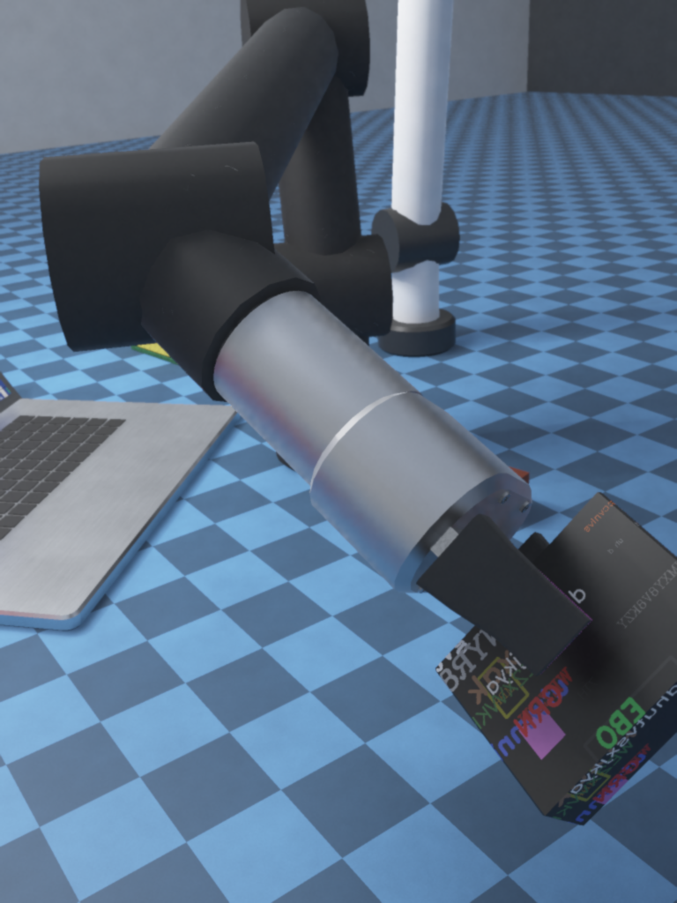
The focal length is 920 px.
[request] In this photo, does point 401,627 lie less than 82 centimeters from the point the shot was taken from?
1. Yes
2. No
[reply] 1.
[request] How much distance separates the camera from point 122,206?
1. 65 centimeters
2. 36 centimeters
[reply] 2.
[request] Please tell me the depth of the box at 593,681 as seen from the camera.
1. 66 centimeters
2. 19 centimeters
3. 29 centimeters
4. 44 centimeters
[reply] 3.
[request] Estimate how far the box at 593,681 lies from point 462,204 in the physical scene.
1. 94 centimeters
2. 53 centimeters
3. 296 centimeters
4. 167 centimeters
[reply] 4.
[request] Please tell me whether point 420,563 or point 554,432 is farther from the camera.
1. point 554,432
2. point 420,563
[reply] 1.
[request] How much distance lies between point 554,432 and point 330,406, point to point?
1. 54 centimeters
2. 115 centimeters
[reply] 1.
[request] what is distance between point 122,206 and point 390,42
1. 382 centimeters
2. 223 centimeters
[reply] 1.
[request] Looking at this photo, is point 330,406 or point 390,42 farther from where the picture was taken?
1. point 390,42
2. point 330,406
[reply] 1.
